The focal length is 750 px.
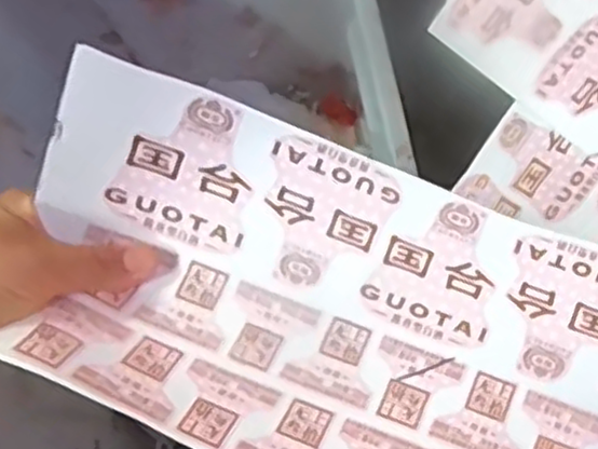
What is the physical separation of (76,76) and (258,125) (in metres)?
0.09

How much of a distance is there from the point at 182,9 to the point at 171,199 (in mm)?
594

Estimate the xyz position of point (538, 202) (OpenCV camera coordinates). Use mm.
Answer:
(157, -16, 482)

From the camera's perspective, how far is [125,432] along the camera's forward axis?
92.1 cm

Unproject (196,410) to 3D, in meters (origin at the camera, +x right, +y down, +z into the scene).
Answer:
(-0.048, 0.089, 0.365)

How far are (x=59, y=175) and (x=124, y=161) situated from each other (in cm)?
3.1

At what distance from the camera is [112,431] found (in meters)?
0.91

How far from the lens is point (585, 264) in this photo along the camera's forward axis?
15.05 inches

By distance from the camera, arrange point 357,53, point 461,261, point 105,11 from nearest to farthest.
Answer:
point 461,261, point 357,53, point 105,11

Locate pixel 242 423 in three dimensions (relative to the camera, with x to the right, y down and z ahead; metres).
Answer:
(-0.027, 0.096, 0.363)

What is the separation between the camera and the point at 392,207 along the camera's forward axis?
16.11 inches

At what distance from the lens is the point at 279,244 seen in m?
0.41

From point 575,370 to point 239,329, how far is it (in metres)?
0.18

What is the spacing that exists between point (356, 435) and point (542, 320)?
116mm

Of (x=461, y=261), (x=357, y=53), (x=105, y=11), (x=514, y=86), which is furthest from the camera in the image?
(x=105, y=11)

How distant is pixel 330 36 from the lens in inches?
41.21

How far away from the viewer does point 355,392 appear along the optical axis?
14.76 inches

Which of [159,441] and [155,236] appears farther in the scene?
[159,441]

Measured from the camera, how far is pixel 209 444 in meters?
0.35

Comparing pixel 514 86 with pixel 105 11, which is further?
pixel 105 11

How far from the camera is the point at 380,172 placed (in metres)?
0.41

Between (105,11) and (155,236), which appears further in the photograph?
(105,11)

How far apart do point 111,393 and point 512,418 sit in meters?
0.19
